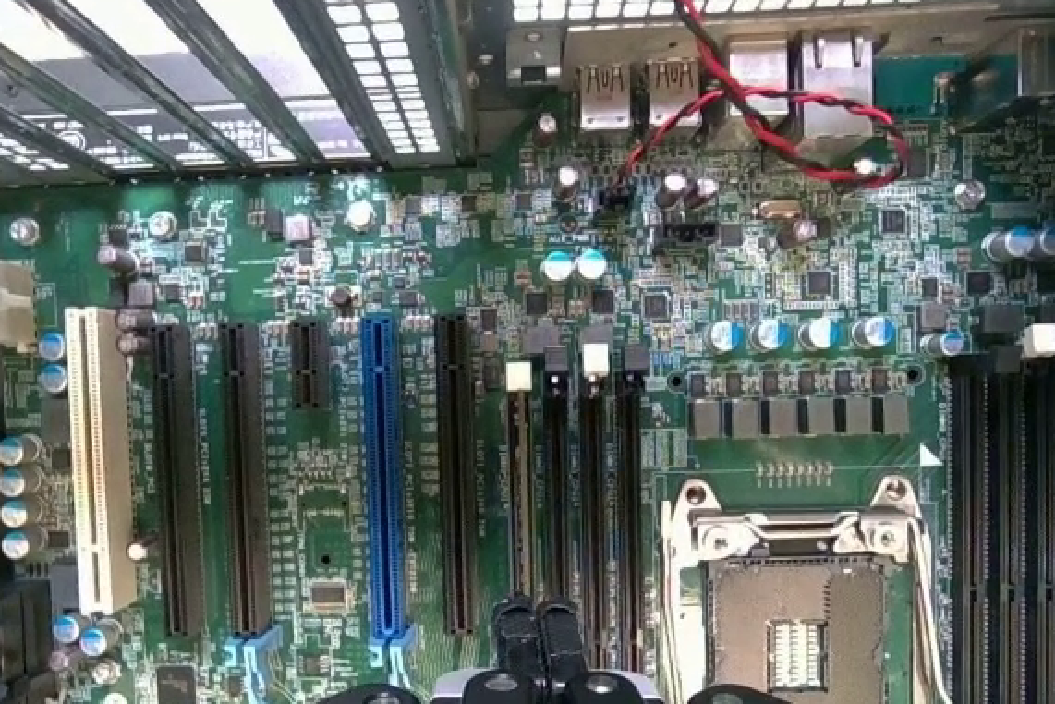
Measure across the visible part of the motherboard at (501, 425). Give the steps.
Physical span ≈ 27.0 cm
Edge pixels: (30, 444), (957, 408)
Span in the image = √((957 - 30)² + (444 - 408)²) = 928 px
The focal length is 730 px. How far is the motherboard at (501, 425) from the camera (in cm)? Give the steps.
Depth = focal length · physical span / span in the image = 730 · 27.0 / 928 = 21.2 cm
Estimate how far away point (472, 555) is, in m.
0.209
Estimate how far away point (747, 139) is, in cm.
19.5
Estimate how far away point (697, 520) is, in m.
0.205
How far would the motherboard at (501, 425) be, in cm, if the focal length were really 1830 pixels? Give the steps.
Depth = focal length · physical span / span in the image = 1830 · 27.0 / 928 = 53.2 cm
